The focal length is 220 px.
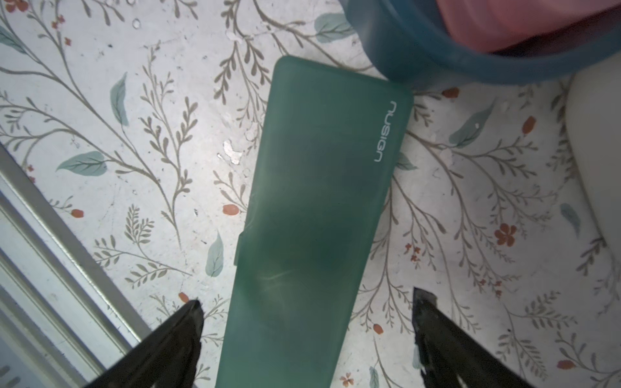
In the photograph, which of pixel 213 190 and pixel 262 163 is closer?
pixel 262 163

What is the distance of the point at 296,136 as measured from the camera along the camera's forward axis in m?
0.107

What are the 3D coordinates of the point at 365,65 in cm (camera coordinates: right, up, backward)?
(3.3, 6.6, -12.4)

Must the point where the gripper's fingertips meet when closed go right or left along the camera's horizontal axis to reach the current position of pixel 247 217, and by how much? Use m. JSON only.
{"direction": "left", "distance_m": 0.033}

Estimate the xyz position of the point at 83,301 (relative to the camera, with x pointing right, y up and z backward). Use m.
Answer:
(-0.162, -0.075, -0.156)

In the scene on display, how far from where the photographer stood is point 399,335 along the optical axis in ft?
0.500

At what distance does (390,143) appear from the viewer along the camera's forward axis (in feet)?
0.348

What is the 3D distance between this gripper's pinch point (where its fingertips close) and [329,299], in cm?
3.0

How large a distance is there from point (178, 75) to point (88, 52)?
0.056 metres

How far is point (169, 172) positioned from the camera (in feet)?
0.458

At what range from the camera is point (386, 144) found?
4.18 inches

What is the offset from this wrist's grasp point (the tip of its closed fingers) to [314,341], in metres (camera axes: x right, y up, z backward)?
(0.003, -0.032, -0.032)

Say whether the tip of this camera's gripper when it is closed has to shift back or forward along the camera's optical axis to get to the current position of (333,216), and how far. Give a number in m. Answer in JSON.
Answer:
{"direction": "forward", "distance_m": 0.019}

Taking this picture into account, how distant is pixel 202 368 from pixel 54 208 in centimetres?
14.7

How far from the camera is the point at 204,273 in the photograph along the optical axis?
0.150 meters

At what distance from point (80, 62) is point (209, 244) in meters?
0.128

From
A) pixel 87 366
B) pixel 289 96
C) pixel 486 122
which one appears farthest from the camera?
pixel 87 366

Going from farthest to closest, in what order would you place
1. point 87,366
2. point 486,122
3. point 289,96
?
point 87,366 → point 486,122 → point 289,96

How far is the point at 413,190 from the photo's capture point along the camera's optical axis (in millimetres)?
135

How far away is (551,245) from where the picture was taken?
0.452ft

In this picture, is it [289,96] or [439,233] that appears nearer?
[289,96]

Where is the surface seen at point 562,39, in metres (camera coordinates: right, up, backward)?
(0.087, 0.048, -0.074)

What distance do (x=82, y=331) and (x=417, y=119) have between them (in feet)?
0.889

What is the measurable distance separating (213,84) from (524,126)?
7.25 inches

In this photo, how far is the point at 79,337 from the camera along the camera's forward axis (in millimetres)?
161

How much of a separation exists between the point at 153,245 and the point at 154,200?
0.030 meters
